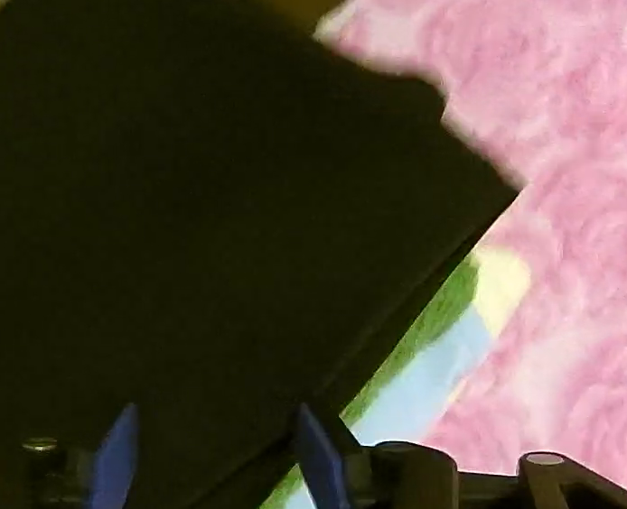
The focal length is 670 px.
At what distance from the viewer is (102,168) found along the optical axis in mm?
216

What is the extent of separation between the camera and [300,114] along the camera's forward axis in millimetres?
216

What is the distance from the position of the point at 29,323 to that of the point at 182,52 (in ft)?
0.36

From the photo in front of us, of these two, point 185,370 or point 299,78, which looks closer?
point 185,370

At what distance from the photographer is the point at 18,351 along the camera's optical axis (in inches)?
7.51

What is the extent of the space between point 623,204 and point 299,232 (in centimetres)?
35.6

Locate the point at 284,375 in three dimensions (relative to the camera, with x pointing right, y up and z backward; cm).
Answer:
(-0.8, -3.3, -18.2)

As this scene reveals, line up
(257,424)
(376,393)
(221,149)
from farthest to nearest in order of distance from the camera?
1. (376,393)
2. (221,149)
3. (257,424)

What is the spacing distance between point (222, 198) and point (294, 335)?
0.05 metres

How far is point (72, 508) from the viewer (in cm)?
8.4

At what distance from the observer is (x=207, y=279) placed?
19.6 centimetres

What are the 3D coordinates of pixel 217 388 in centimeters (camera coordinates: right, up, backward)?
(-2.6, -3.6, -18.0)

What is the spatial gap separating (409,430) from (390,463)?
9.94 inches

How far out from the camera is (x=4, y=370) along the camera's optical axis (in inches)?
7.40

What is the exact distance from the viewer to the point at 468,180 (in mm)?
208

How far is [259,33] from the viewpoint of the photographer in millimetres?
231

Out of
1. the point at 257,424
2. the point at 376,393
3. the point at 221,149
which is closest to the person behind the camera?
the point at 257,424

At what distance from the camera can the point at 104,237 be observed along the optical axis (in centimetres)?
20.5

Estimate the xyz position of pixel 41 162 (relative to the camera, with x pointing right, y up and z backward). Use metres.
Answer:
(-0.094, 0.032, -0.221)

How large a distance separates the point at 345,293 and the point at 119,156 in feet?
0.29

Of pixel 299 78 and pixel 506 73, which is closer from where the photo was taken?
pixel 299 78

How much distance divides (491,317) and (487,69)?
23.8 cm

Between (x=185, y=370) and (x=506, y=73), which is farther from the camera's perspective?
(x=506, y=73)
